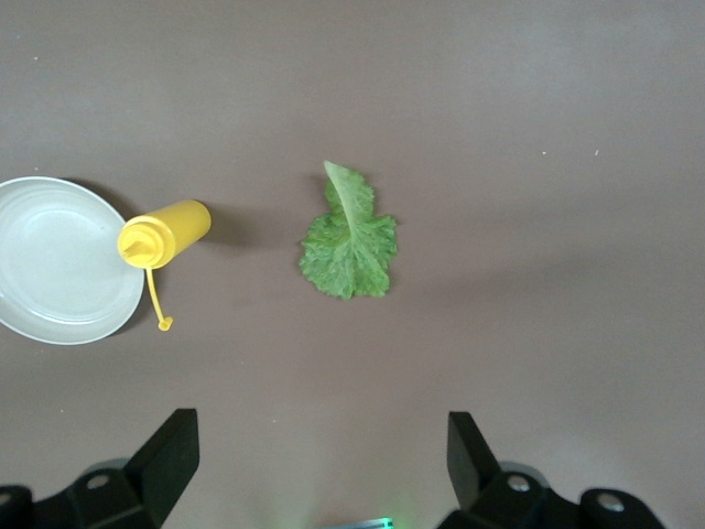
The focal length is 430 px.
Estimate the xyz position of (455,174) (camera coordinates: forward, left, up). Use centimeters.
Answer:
(50.4, -11.9, 10.8)

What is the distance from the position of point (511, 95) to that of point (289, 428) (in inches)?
19.97

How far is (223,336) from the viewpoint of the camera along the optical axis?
0.54m

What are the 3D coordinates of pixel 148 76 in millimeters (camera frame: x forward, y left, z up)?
(454, 223, 204)

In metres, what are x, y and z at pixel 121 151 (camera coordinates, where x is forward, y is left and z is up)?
(0.474, 0.262, 0.129)

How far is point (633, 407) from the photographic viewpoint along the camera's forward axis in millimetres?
611

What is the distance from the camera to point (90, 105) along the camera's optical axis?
459 mm

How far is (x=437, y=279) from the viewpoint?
539 millimetres

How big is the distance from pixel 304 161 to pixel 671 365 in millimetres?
577

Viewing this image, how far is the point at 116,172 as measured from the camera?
0.48 metres

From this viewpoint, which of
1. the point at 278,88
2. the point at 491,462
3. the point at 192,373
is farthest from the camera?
the point at 192,373

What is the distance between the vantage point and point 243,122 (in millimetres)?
473

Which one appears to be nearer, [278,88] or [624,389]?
[278,88]

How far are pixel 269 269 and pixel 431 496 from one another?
1.376 feet

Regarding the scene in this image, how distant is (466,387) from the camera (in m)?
0.58

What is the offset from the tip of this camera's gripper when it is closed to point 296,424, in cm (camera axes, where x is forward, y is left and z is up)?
(42.1, 6.9, -15.8)

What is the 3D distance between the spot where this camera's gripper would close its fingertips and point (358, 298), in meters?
0.38

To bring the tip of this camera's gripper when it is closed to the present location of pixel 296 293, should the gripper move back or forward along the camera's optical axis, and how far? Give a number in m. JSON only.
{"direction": "forward", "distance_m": 0.369}

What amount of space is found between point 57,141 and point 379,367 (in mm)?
464

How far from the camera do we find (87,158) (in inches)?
18.65

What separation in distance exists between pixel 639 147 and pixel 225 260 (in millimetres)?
517

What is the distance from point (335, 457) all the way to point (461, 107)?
49.2 centimetres

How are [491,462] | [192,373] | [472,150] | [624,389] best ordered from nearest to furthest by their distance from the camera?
[491,462] → [472,150] → [192,373] → [624,389]

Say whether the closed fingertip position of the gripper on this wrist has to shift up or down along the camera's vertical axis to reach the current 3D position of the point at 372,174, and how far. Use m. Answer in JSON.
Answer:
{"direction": "up", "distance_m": 0.167}

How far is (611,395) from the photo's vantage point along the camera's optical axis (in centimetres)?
60.2

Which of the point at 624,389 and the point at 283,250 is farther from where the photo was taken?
the point at 624,389
